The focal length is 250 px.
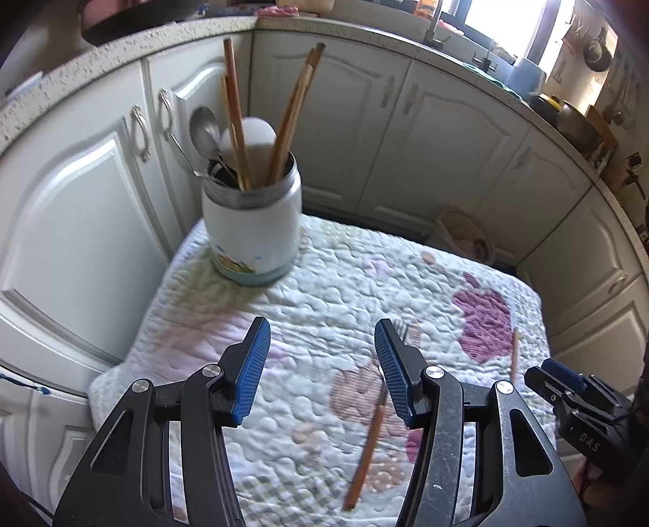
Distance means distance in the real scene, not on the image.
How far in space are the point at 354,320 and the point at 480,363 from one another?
0.184 m

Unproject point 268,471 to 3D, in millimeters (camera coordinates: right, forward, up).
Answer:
(-48, 166, -187)

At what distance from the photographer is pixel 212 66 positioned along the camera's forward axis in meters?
0.393

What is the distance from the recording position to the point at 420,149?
0.716 metres

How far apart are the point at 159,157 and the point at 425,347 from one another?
21.02 inches

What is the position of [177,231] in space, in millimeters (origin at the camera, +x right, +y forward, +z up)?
(-345, 530, 82)

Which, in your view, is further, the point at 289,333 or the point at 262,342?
the point at 289,333

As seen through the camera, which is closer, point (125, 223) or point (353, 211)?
point (125, 223)

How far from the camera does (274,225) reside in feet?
0.694

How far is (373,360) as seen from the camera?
247 mm

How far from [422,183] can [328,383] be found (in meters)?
0.812

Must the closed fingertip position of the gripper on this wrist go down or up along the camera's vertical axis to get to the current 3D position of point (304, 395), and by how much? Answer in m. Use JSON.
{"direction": "down", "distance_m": 0.090}

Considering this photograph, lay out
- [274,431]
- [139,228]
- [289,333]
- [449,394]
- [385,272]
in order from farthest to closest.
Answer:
1. [139,228]
2. [385,272]
3. [289,333]
4. [274,431]
5. [449,394]

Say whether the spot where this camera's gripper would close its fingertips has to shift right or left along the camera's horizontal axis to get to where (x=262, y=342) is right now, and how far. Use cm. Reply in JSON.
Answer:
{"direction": "left", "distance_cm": 2.6}

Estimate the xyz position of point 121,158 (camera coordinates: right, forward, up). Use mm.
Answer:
(-311, 270, 166)

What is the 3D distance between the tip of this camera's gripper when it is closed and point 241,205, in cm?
11.6

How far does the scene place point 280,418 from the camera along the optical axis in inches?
7.83

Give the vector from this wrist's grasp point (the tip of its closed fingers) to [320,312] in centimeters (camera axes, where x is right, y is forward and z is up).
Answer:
(0.0, 13.6, -1.6)

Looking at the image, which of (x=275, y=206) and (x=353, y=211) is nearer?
(x=275, y=206)

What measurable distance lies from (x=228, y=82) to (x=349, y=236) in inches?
9.35

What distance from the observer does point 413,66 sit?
19.42 inches

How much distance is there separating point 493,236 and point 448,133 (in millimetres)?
558

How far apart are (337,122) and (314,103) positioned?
0.309ft

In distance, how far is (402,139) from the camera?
70.3cm

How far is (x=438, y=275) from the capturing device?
0.321 meters

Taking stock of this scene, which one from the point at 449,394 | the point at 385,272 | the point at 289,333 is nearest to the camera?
the point at 449,394

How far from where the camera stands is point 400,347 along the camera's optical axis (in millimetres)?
90
